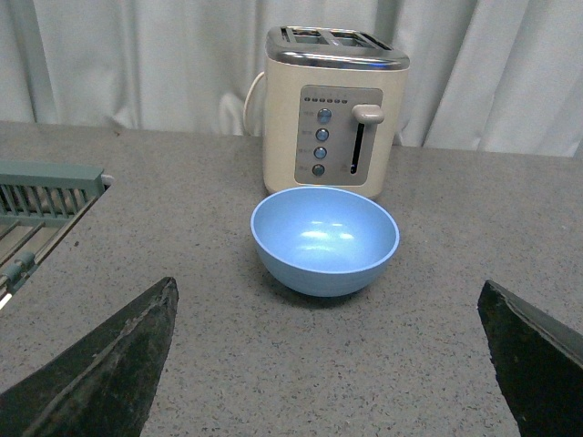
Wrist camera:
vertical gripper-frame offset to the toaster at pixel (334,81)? up by 7 mm
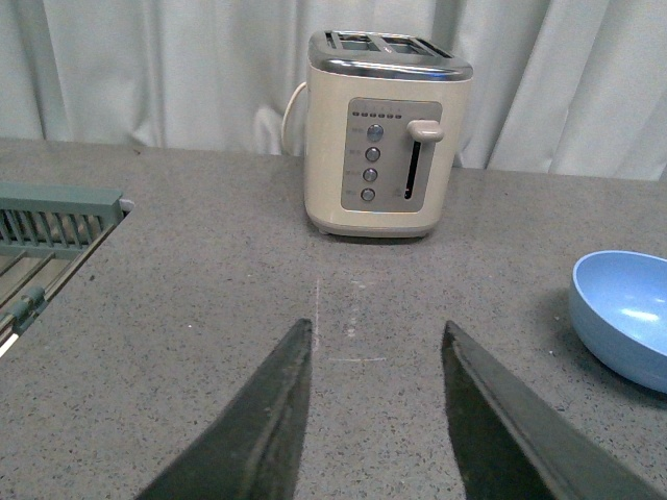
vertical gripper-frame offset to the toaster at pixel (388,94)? up by 6 mm
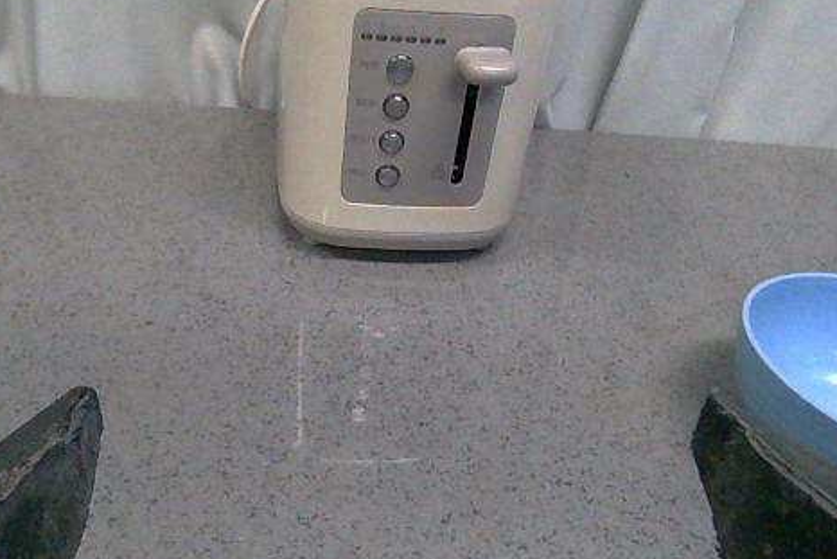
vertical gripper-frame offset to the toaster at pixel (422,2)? up by 7 mm
